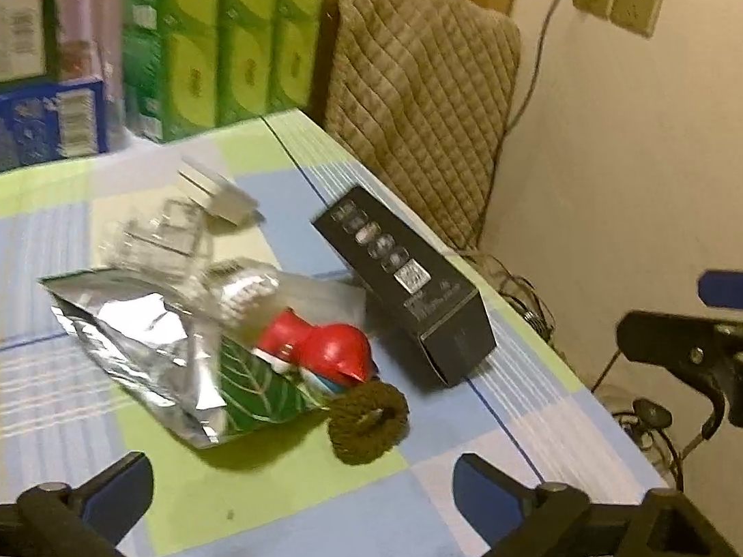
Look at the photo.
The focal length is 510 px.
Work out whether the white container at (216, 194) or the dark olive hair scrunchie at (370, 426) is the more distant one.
the white container
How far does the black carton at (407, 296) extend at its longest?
14.7 cm
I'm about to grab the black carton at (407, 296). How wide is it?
4.5 cm
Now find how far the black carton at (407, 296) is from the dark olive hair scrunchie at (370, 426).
7.7 cm
